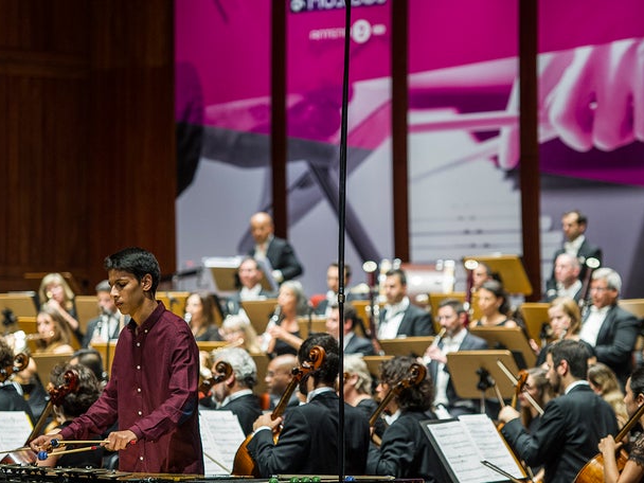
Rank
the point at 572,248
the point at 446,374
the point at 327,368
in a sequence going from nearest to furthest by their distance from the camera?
the point at 327,368
the point at 446,374
the point at 572,248

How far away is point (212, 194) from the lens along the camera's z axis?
24.0 m

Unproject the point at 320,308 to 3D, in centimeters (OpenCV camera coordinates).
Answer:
(-1, 49, 1811)

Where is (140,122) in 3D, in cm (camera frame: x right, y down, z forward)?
(-174, -114, 2395)

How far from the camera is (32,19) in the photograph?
23769mm

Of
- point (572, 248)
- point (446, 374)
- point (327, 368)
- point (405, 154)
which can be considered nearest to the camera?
point (327, 368)

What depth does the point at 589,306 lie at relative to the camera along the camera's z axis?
1662 cm

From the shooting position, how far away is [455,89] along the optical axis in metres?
22.4

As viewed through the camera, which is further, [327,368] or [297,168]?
[297,168]

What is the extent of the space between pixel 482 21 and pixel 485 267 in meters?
4.75

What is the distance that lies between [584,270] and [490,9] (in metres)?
4.59

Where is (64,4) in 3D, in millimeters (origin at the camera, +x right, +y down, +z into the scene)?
(-2487, -2283, 24061)

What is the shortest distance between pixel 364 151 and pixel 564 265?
5.79m

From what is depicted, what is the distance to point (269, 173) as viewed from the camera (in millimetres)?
23744

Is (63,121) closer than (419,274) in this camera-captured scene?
No

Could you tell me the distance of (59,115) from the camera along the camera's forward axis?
78.5 ft

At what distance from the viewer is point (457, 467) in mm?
9897

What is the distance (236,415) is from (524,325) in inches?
221

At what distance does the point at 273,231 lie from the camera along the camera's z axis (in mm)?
23507

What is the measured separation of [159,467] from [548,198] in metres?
13.6

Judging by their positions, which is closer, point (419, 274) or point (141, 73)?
point (419, 274)

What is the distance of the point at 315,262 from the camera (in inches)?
919

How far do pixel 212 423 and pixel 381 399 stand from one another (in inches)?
41.6
